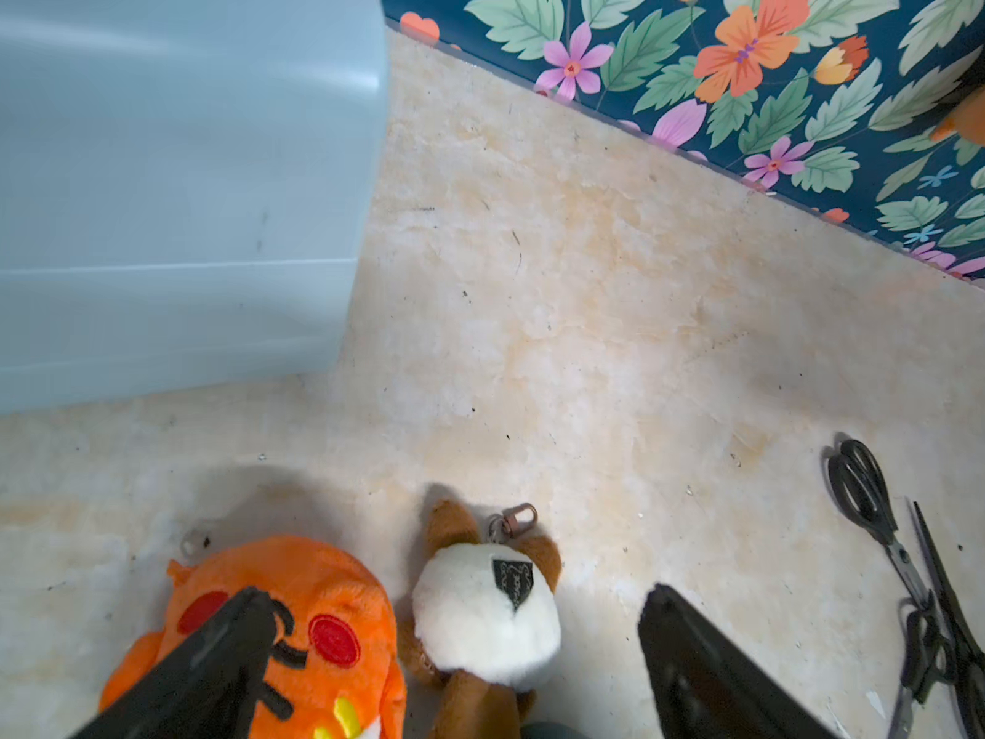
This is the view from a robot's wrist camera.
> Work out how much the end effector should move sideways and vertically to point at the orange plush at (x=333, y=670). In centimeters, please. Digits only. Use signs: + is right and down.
-4.3, 5.4
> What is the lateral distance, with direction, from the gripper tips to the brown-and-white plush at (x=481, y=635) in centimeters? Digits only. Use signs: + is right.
0.7
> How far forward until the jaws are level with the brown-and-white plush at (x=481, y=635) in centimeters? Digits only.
4.4
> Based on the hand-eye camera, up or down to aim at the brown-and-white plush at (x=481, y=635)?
down
